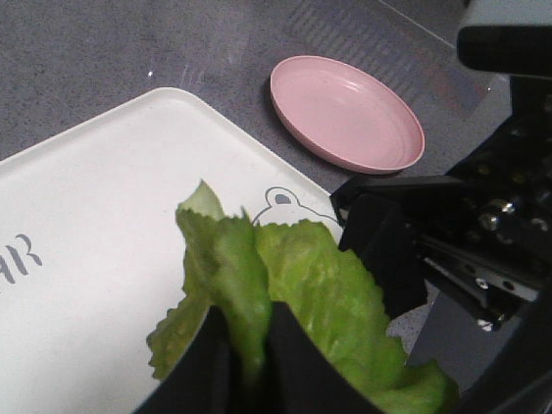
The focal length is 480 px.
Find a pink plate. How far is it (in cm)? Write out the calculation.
Pixel: (336, 108)
Opposite edges: (271, 79), (421, 154)
Span in the image = √((421 - 271)² + (154 - 79)²) = 168 px
Real span ≈ 19.3 cm
Depth = focal length · real span / span in the image = 480 · 19.3 / 168 = 55.1 cm
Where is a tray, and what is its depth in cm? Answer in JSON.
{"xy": [62, 242], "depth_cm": 35.7}
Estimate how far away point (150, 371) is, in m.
0.318
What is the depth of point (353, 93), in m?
0.623
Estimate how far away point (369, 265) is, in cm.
18.3
